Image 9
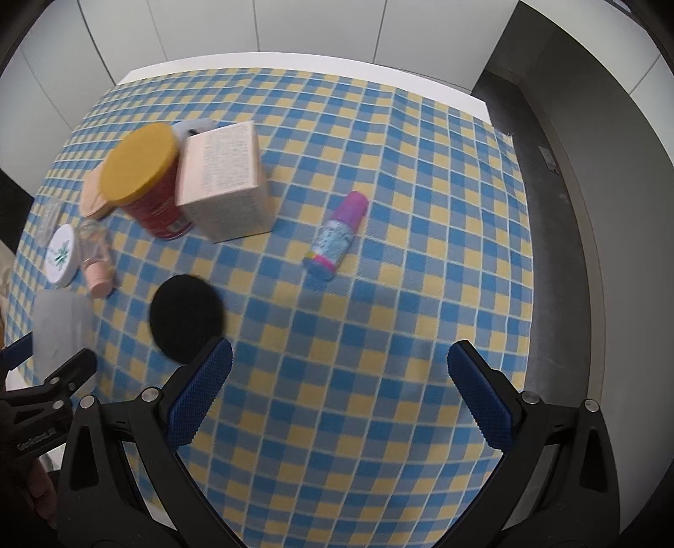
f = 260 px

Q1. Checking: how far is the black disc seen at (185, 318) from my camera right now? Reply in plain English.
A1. The depth is 13.4 centimetres.

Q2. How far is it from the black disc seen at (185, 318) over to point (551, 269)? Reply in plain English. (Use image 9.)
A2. It's about 102.8 centimetres.

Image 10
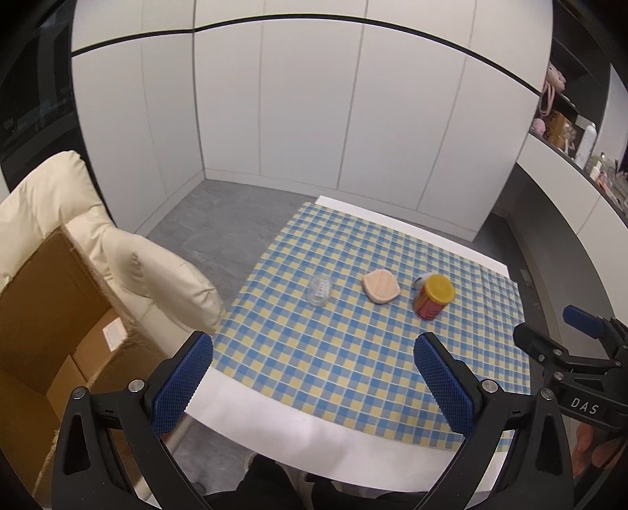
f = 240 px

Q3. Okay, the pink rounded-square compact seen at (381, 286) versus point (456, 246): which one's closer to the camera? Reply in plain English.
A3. That's the pink rounded-square compact seen at (381, 286).

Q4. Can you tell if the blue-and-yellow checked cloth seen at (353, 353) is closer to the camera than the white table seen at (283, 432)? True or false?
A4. False

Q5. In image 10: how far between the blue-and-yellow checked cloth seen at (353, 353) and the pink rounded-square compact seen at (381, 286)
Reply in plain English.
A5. It comes to 12.6 centimetres.

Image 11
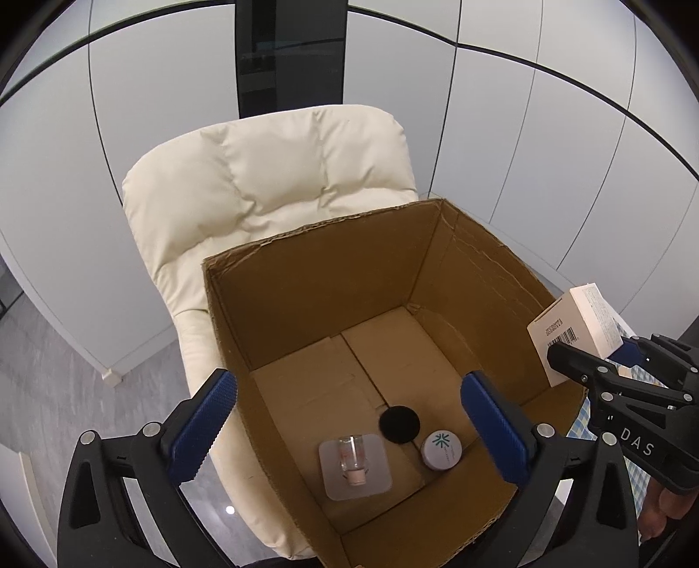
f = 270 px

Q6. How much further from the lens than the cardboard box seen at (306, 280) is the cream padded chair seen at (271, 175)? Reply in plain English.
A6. 9.6 centimetres more distance.

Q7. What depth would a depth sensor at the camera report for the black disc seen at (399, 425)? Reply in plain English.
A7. I'd estimate 32.1 centimetres.

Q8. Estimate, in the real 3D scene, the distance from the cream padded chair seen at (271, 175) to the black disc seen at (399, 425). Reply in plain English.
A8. Best guess: 41.7 centimetres.

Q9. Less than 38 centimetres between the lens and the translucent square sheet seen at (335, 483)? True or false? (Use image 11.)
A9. True

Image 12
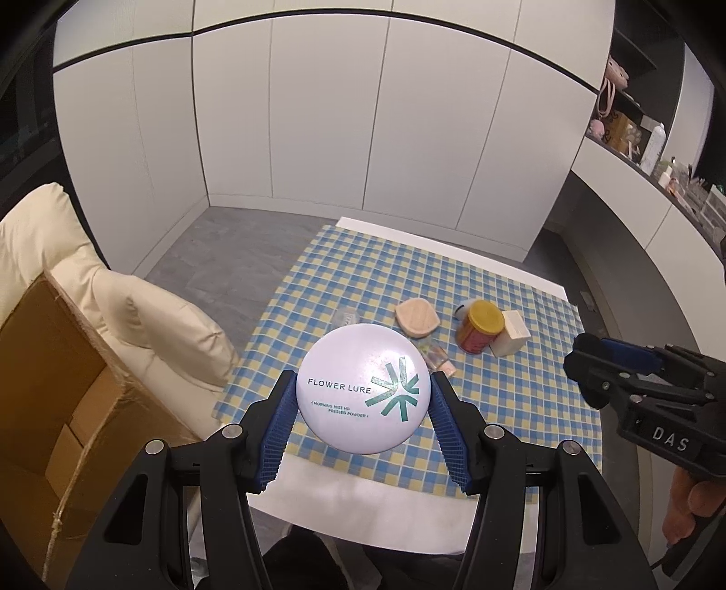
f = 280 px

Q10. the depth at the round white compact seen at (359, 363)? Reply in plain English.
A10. The depth is 11.3 centimetres.

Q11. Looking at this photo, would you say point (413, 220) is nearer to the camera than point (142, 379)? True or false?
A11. False

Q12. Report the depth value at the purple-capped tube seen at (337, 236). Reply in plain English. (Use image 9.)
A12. Roughly 14.6 centimetres from the viewpoint.

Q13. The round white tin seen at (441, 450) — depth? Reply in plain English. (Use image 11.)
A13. Estimated at 29.1 centimetres.

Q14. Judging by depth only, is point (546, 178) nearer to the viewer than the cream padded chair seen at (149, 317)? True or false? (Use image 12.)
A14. False

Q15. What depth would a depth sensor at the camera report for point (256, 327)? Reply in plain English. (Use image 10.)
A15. Point (256, 327) sits about 34.5 centimetres away.

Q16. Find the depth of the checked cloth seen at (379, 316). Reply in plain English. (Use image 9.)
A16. Approximately 15.0 centimetres.

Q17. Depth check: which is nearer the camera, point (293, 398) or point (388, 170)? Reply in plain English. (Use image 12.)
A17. Point (293, 398), it seems.

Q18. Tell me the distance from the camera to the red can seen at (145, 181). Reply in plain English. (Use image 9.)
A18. About 10.0 centimetres from the camera.

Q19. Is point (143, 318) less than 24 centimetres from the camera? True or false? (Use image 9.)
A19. True

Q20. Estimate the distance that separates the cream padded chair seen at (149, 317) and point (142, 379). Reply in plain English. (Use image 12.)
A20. About 12.9 centimetres, straight-line.

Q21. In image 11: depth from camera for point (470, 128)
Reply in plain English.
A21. Roughly 109.8 centimetres from the viewpoint.

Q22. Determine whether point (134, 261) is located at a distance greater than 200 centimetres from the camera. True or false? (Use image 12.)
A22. False

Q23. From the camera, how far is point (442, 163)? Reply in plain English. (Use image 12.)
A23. Maybe 104.3 centimetres.

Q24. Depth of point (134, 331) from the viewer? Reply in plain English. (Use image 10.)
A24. Point (134, 331) sits about 15.4 centimetres away.

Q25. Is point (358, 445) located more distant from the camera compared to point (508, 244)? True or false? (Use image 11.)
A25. False

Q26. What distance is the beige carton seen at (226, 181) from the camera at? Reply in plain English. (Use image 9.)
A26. Roughly 11.3 centimetres.

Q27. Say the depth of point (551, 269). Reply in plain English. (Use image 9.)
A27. 70.1 centimetres, roughly.

